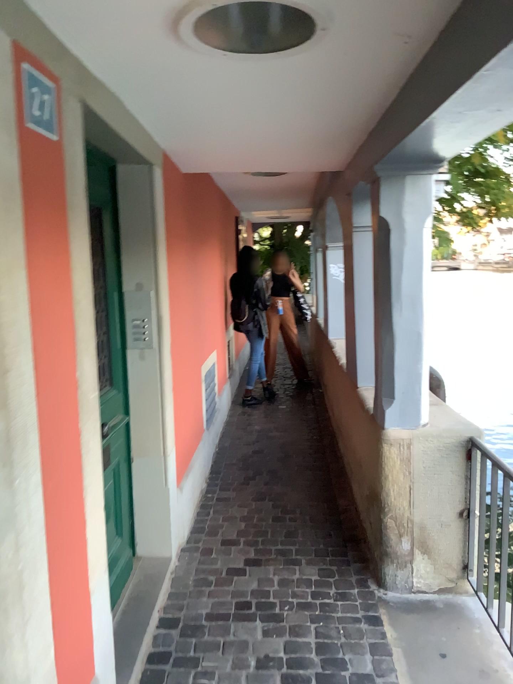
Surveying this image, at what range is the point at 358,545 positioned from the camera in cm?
299

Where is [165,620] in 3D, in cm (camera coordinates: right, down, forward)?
(-38, 121, 241)

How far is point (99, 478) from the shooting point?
5.70 feet

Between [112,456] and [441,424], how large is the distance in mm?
1492

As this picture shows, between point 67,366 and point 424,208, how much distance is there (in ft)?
5.46

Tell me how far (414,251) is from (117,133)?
1291mm

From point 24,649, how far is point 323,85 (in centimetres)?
174

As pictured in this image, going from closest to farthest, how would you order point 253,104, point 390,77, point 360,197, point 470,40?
point 470,40, point 390,77, point 253,104, point 360,197

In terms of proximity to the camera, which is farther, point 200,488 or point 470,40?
point 200,488

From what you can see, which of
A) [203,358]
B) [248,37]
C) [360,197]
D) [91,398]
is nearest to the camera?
[248,37]

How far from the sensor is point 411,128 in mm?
1692

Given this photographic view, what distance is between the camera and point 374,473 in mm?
2564

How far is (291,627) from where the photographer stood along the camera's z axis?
235cm

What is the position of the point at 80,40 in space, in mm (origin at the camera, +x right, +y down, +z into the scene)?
(-445, -749, 1444)

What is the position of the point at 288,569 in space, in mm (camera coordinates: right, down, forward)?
(163, 1151, 2787)

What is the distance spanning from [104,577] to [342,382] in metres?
2.39

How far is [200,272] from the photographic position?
3.90 metres

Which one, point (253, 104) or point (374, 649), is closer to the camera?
point (253, 104)

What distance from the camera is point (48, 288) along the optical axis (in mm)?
1383

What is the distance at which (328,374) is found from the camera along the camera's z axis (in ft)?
13.3

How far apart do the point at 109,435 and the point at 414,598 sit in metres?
1.54

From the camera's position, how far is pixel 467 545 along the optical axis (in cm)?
250

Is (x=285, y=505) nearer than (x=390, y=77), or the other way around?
(x=390, y=77)
